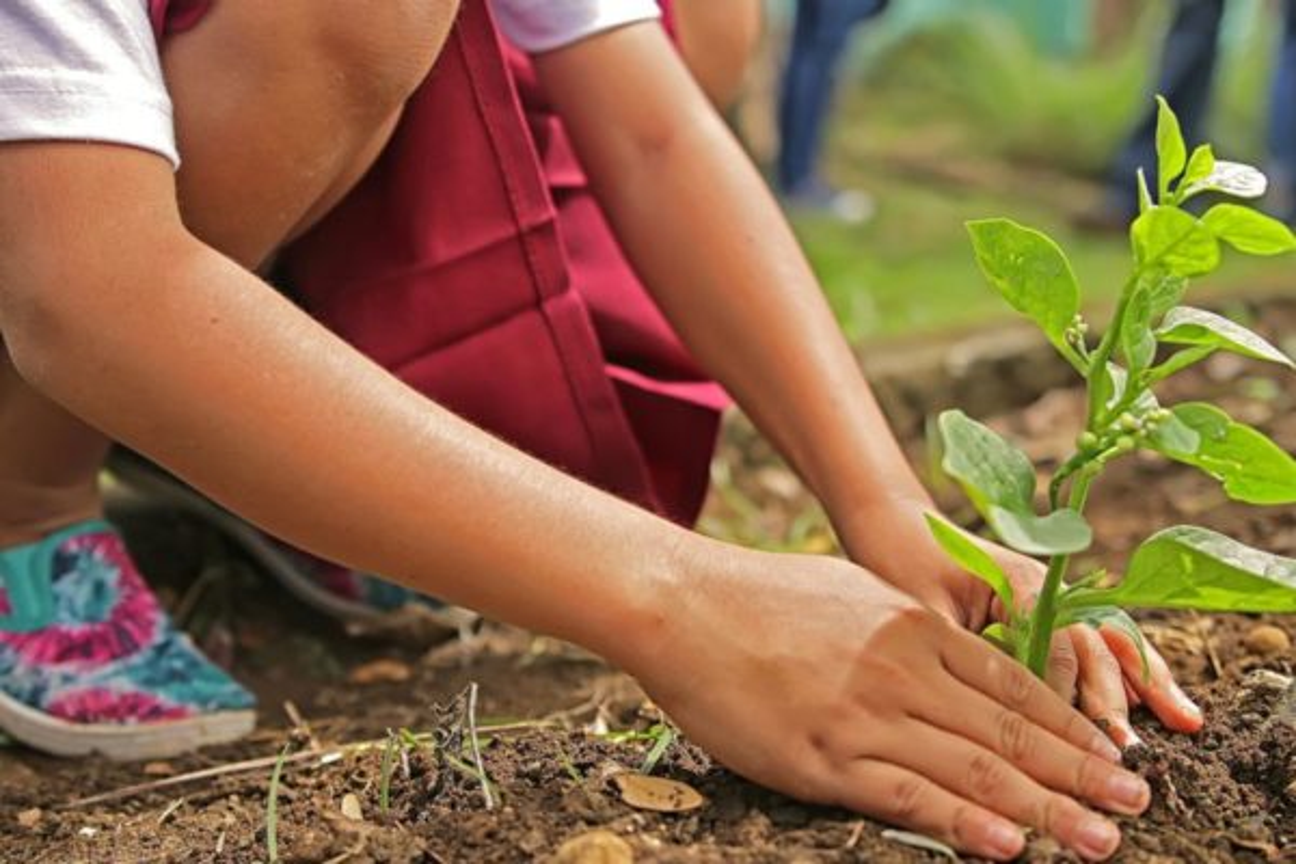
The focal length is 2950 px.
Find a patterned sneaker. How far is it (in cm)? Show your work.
Pixel: (303, 567)
Edge pixels: (109, 463), (463, 636)
Apparent span = sqrt((463 - 109)**2 + (636 - 463)**2) = 394 px
Real span ~ 15.2 cm
Distance = focal length * real span / apparent span = 2950 * 15.2 / 394 = 113.8 cm
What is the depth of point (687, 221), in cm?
103.2
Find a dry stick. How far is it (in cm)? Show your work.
Pixel: (299, 759)
Edge pixels: (61, 806), (588, 707)
Apparent span = sqrt((588 - 61)**2 + (806 - 707)**2) = 536 px
Real span ~ 17.6 cm
Distance = focal length * real span / apparent span = 2950 * 17.6 / 536 = 96.9 cm
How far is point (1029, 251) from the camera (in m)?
0.828
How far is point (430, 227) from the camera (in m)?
1.037
